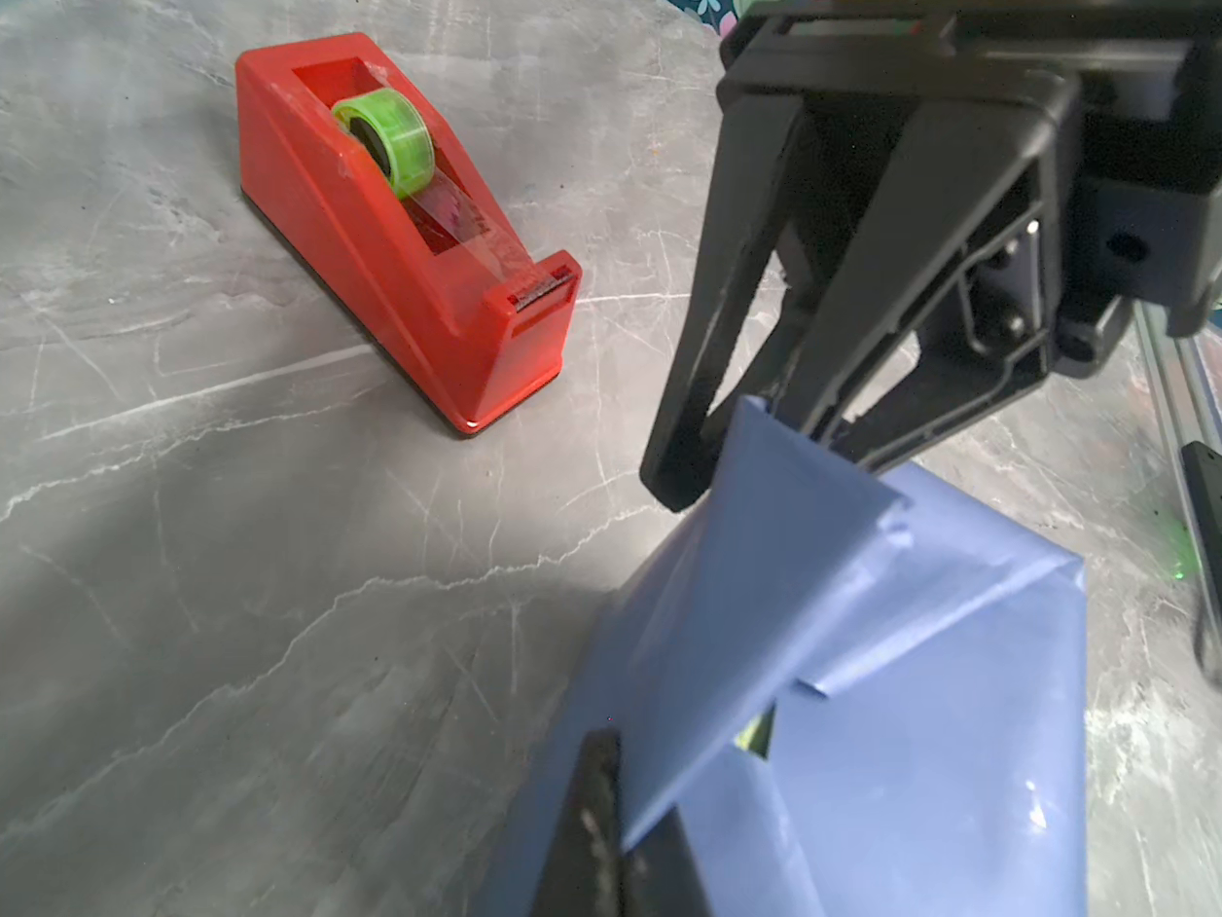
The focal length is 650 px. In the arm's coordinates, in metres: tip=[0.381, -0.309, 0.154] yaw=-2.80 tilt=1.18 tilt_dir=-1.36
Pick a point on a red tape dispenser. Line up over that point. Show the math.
Red tape dispenser: pixel (395, 228)
Where the gripper would land: (618, 770)
Offset right in the picture: about -0.063 m
Offset up in the picture: about 0.180 m
Picture right, in the arm's axes = (cos(yaw), sin(yaw)) = (cos(-2.80), sin(-2.80)) = (-0.942, -0.335)
Picture up, in the arm's axes = (-sin(yaw), cos(yaw)) = (0.335, -0.942)
Move = offset right * picture right + offset up * picture up = -0.063 * (-0.942, -0.335) + 0.180 * (0.335, -0.942) = (0.120, -0.148) m
Target = tip + move = (0.381, -0.309) + (0.120, -0.148) = (0.501, -0.457) m
Length of the move = sqrt(0.120^2 + (-0.148)^2) = 0.191 m
Lined up before moving (within 0.02 m)? 0.191 >= 0.02, so no
